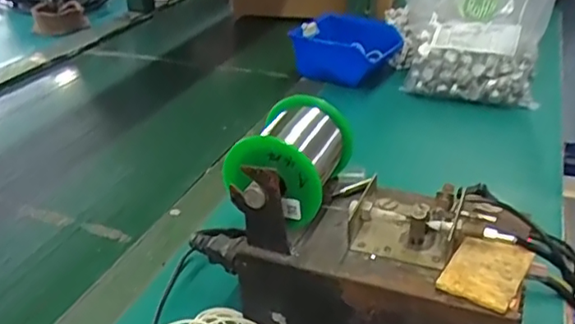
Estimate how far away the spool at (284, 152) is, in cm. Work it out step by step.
Edges: (323, 99), (255, 209)
True size ≈ 8.9 cm
Size in the image = sqrt((323 - 255)^2 + (209 - 99)^2) = 129 px
Focal length ≈ 580 px
Distance from the camera = focal length * true size / size in the image = 580 * 8.9 / 129 = 40.0 cm
